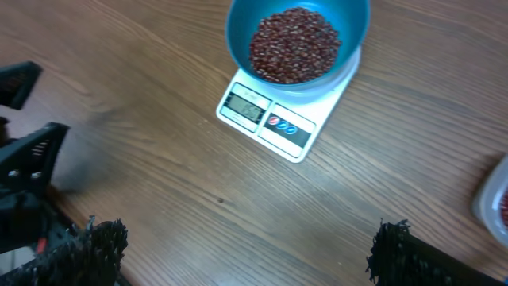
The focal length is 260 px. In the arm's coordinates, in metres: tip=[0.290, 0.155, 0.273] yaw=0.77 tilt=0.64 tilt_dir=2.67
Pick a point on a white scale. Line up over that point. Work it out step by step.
White scale: pixel (279, 115)
Spot straight below the gripper: (299, 199)
Gap right in the picture: about -0.023 m
Gap up in the picture: about 0.118 m
Picture right, in the arm's axes = (cos(yaw), sin(yaw)) = (cos(0.77), sin(0.77)) = (0.718, 0.696)
Picture up, in the arm's axes = (-sin(yaw), cos(yaw)) = (-0.696, 0.718)
Move = gap right * picture right + gap up * picture up = -0.023 * (0.718, 0.696) + 0.118 * (-0.696, 0.718) = (-0.099, 0.069) m
Goal = tip + move = (0.290, 0.155) + (-0.099, 0.069) = (0.191, 0.224) m
Length of the move = sqrt((-0.099)^2 + 0.069^2) = 0.121 m
Lined up before the move (within 0.02 m)? 0.121 >= 0.02, so no
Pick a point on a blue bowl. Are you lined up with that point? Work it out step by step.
Blue bowl: pixel (346, 13)
Spot straight below the gripper: (299, 199)
Gap right in the picture: about 0.070 m
Gap up in the picture: about 0.236 m
Picture right, in the arm's axes = (cos(yaw), sin(yaw)) = (cos(0.77), sin(0.77)) = (0.718, 0.696)
Picture up, in the arm's axes = (-sin(yaw), cos(yaw)) = (-0.696, 0.718)
Move = gap right * picture right + gap up * picture up = 0.070 * (0.718, 0.696) + 0.236 * (-0.696, 0.718) = (-0.114, 0.218) m
Goal = tip + move = (0.290, 0.155) + (-0.114, 0.218) = (0.176, 0.373) m
Length of the move = sqrt((-0.114)^2 + 0.218^2) = 0.246 m
Lined up (within 0.02 m)? 0.246 >= 0.02, so no
